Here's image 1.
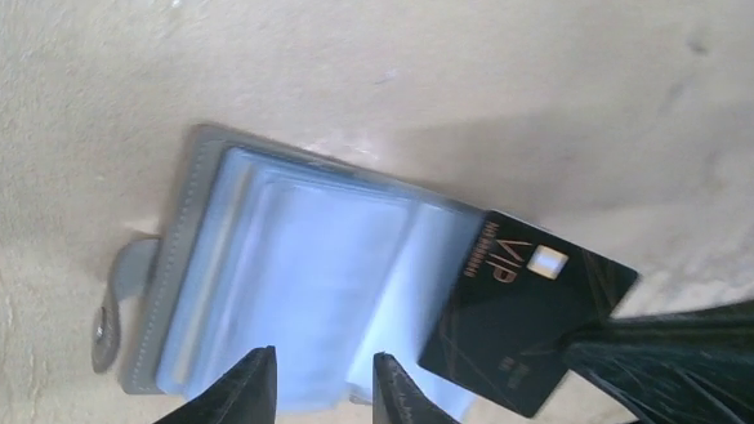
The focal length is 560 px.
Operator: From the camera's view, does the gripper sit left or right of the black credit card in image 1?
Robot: left
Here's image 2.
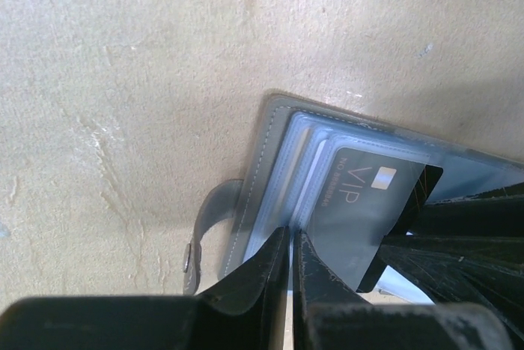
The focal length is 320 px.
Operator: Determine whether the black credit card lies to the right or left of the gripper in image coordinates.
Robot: right
